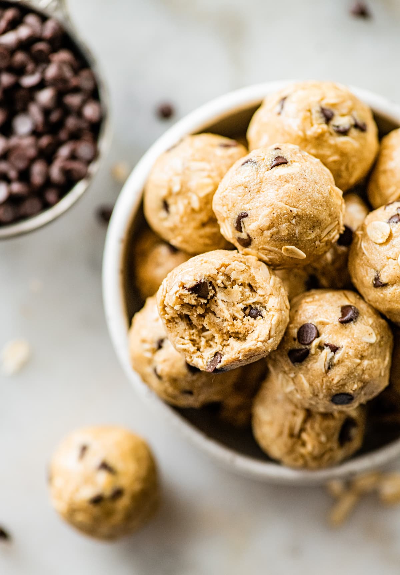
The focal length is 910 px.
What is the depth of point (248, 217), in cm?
26.8
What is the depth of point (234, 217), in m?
0.27
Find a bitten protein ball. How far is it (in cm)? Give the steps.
Pixel: (223, 309)
Edges: (157, 301), (287, 317)
Size in the image = sqrt((287 - 157)**2 + (317 - 301)**2) = 131 px
True size ~ 3.8 cm
Depth = focal length * true size / size in the image = 910 * 3.8 / 131 = 26.4 cm
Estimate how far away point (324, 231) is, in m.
0.27
